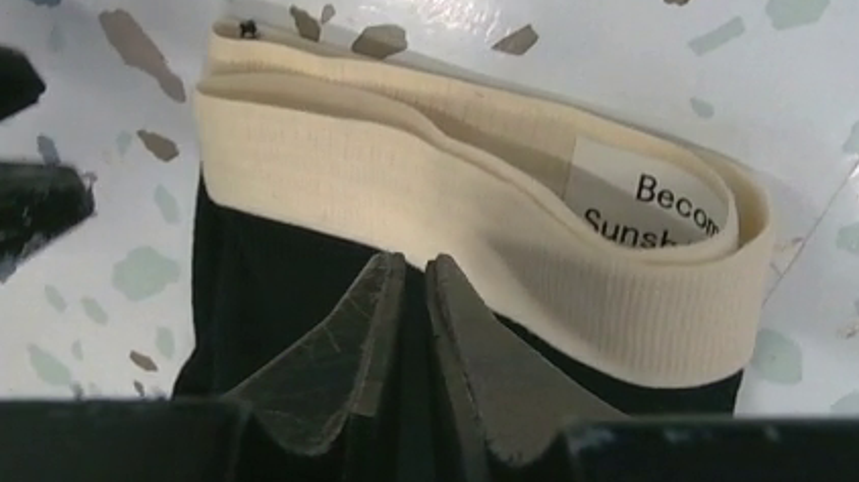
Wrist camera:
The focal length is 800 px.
[INFO] the beige waistband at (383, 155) distance along gripper axis: 32 mm
